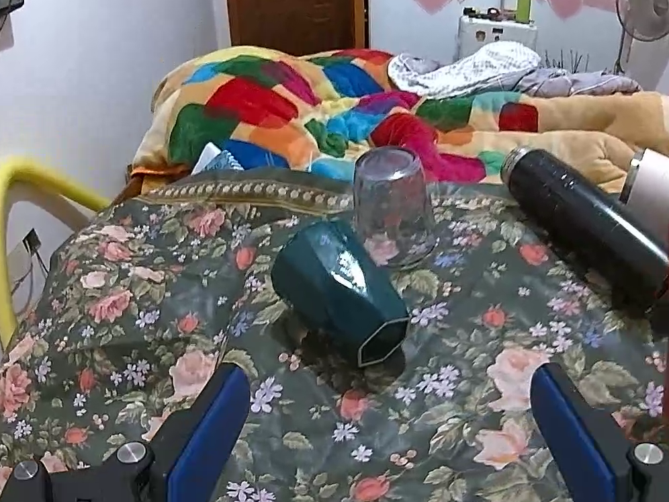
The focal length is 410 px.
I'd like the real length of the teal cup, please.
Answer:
102 millimeters
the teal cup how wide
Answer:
61 millimeters
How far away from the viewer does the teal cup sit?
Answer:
257 millimeters
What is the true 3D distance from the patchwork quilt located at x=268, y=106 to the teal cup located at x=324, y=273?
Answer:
551 millimeters
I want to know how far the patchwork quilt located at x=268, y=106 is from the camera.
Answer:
693 millimeters
